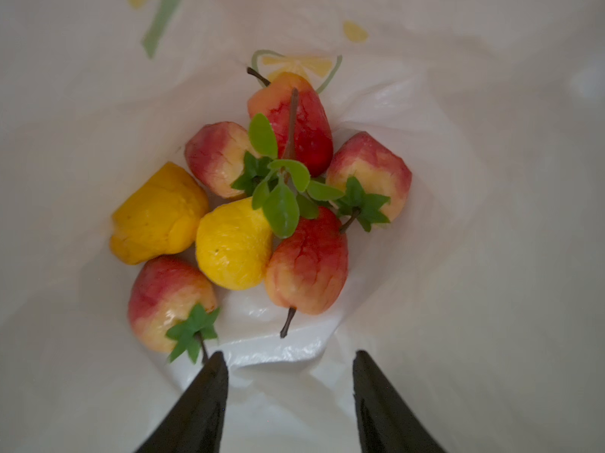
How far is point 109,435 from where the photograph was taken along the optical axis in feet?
0.619

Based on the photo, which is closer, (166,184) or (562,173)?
(166,184)

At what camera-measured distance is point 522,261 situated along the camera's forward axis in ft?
0.617

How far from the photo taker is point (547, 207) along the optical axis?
193 mm

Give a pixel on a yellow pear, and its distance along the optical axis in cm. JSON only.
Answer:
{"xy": [232, 242], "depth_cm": 15.4}

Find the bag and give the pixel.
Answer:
(469, 235)

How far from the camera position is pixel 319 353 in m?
0.187

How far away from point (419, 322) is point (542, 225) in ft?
0.360

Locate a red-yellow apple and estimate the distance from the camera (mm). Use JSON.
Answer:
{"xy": [307, 262], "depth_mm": 153}

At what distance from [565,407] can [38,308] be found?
0.398 metres

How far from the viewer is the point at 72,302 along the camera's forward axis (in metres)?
0.211

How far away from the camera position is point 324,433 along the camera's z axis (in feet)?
0.582

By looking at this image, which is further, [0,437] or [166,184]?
[0,437]

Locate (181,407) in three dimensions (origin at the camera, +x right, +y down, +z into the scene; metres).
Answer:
(-0.032, 0.044, 0.066)

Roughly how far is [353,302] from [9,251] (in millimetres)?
318

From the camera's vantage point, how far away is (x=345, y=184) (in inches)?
6.49

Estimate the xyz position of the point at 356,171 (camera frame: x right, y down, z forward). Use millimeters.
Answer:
(34, -33, 164)

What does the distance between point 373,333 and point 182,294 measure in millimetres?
133

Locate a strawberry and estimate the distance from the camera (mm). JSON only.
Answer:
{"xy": [170, 302], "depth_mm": 154}

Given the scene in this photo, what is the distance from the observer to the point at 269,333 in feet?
0.631
